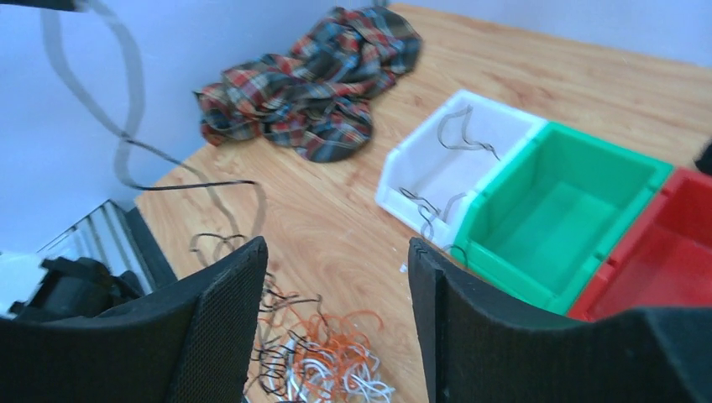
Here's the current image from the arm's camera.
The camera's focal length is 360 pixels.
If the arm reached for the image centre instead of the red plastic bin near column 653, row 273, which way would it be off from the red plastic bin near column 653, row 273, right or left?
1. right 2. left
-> 2. left
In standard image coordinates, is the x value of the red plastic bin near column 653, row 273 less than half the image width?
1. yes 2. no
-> 2. no
